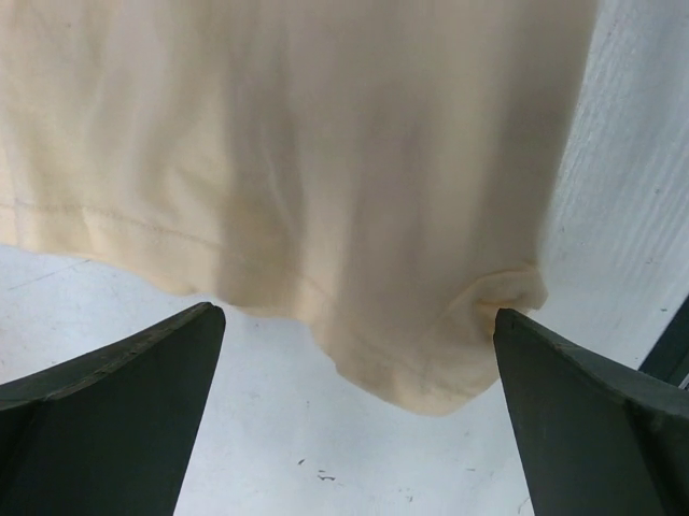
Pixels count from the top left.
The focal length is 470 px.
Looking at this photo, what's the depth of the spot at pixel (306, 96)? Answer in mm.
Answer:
139 millimeters
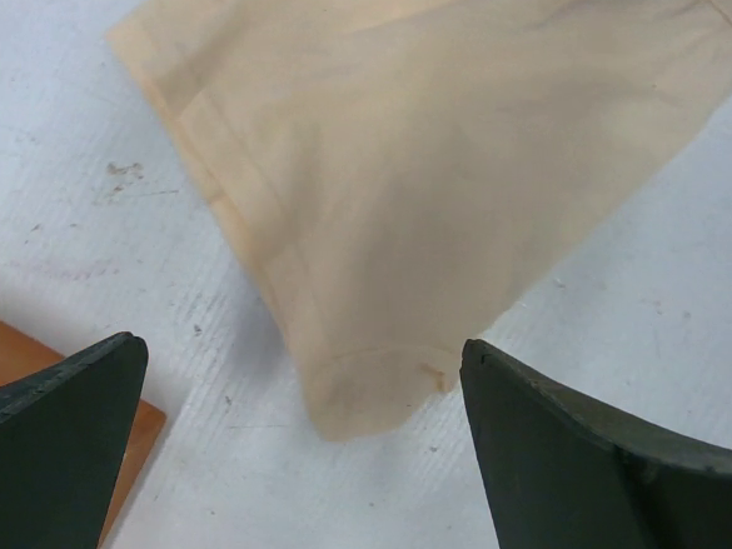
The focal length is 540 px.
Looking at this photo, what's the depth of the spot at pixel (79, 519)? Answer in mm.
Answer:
105 millimeters
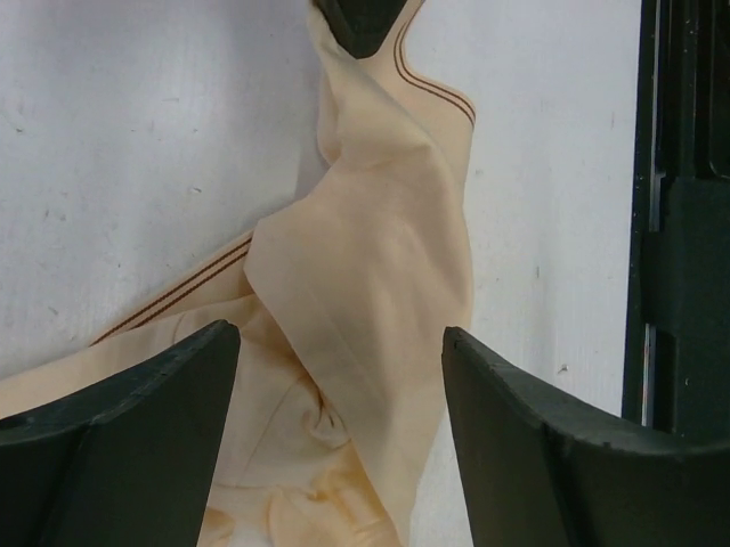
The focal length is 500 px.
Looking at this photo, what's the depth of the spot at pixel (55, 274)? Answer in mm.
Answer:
187 millimeters
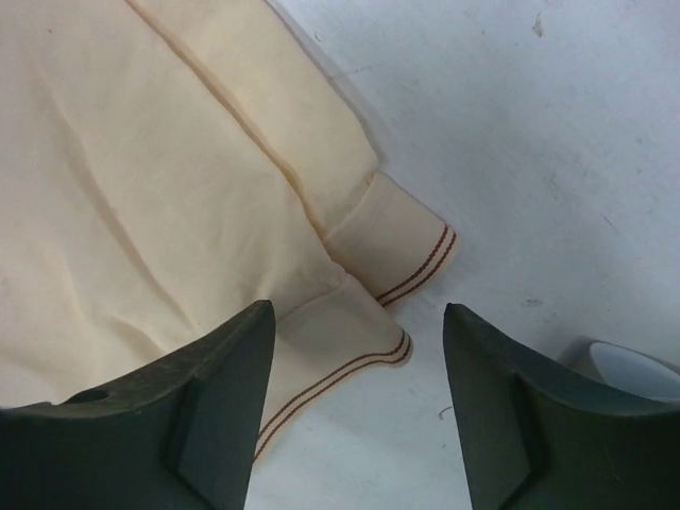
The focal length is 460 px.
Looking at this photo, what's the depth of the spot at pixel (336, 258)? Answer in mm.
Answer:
153 millimeters
